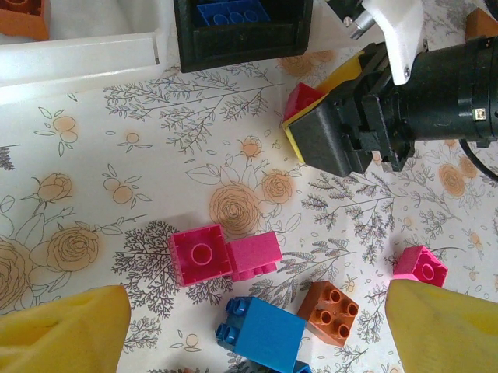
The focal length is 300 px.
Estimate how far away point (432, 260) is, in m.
0.257
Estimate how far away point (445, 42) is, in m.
0.433
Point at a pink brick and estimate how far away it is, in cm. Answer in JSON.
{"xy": [419, 264], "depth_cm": 25.1}
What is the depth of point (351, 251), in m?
0.253
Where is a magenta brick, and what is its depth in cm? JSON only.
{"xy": [199, 256], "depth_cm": 18.4}
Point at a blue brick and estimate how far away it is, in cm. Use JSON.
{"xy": [260, 332], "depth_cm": 17.2}
